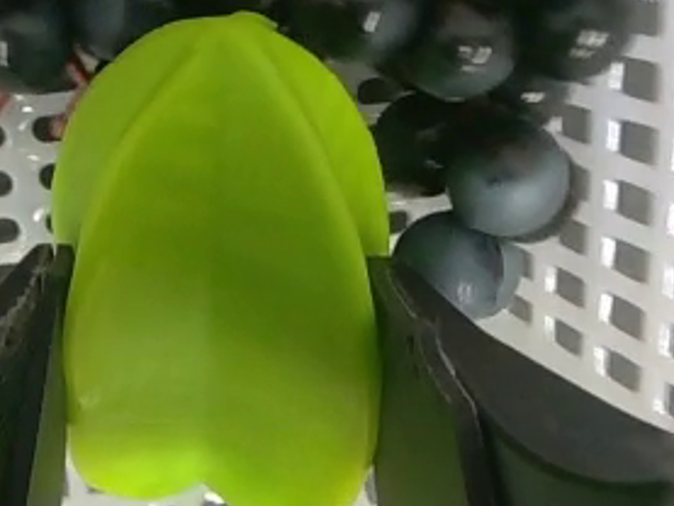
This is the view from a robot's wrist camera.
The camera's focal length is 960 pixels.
depth offset the surface at (480,186) relative to the surface at (354,173) - 1.3 inches.
depth gap the surface at (64,251) vs the surface at (27,336) - 1.0 inches.
distance camera to the surface at (32,307) - 4.4 inches.
measured depth of the surface at (261,322) - 4.8 inches.
depth to the surface at (47,132) - 6.8 inches.
the surface at (354,173) / the surface at (480,186) distance - 1.5 inches.
